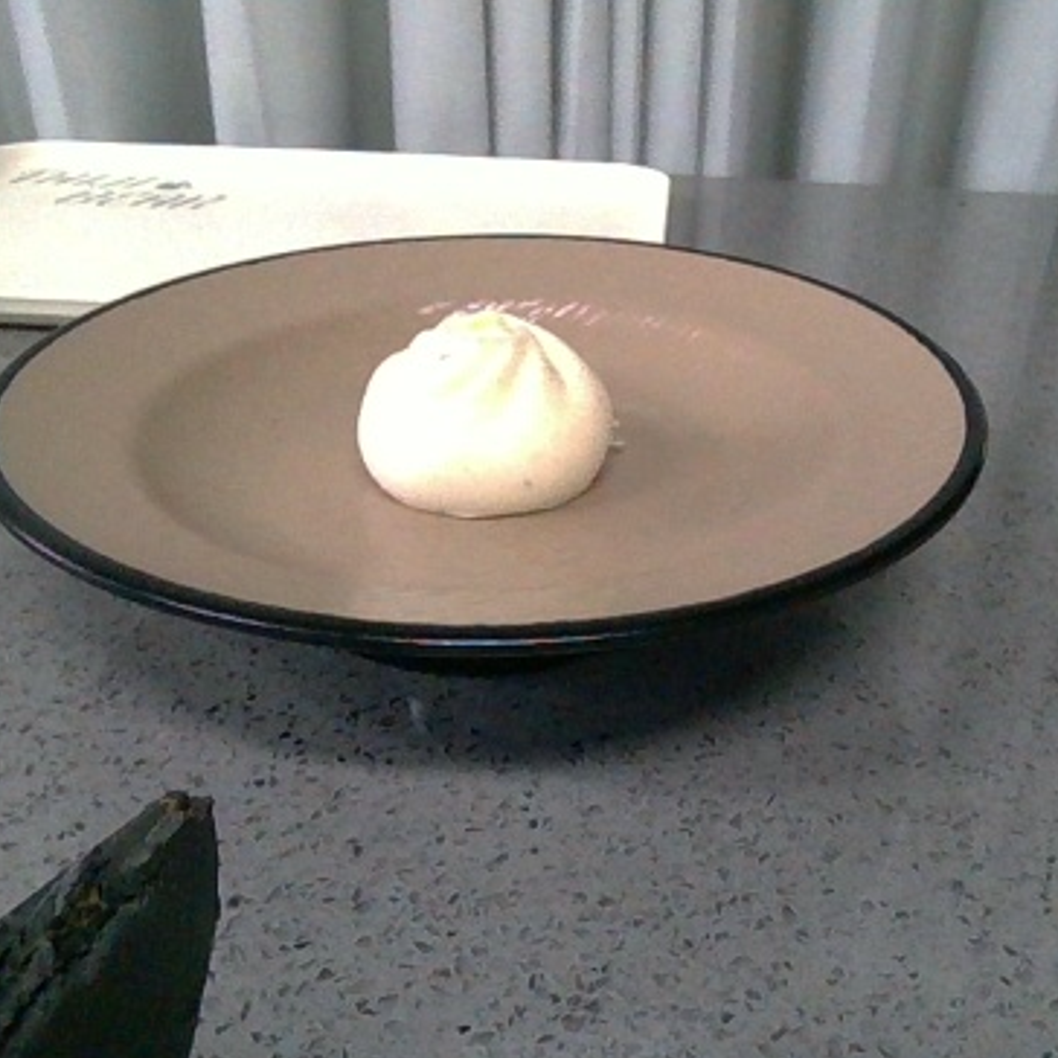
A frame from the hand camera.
[INFO] the cream-white bun width, estimated: 57 mm
[INFO] the cream-white bun z-depth: 247 mm
